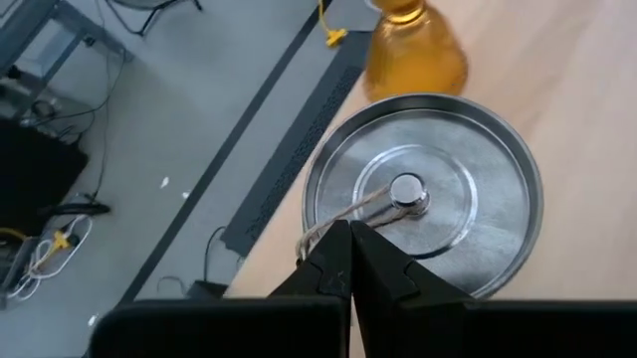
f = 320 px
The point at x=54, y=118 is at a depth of 214.7 centimeters.
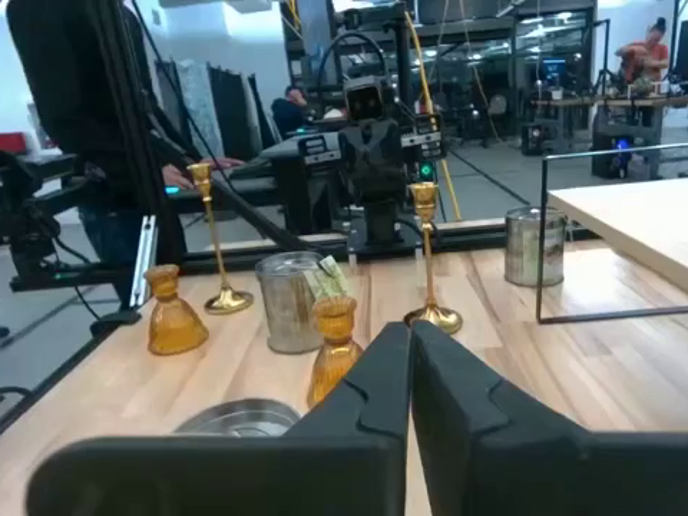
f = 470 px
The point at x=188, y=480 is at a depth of 3.6 centimeters.
